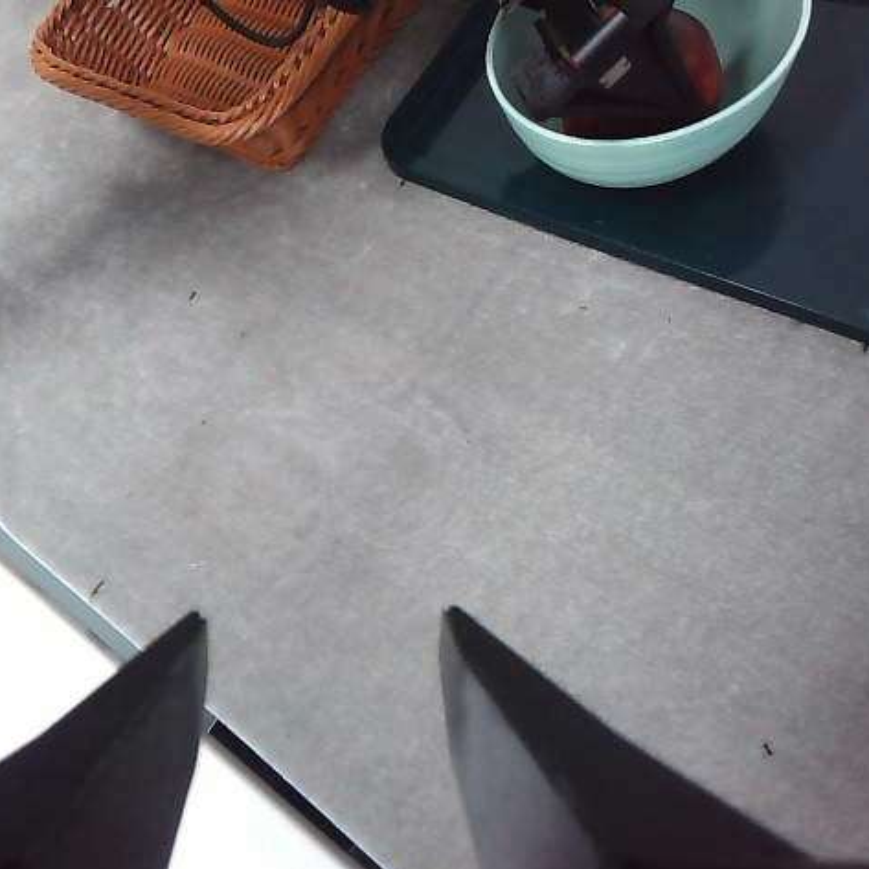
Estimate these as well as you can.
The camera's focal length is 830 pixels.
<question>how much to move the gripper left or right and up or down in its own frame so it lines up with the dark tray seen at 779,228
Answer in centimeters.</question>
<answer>The gripper should go 18.3 centimeters right and 3.0 centimeters up.</answer>
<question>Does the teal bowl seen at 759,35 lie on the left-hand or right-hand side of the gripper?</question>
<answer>Right, no doubt.</answer>
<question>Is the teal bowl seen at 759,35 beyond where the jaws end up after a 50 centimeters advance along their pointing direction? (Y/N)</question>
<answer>N.</answer>
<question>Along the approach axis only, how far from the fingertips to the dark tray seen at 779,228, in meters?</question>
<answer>Around 0.236 meters forward.</answer>
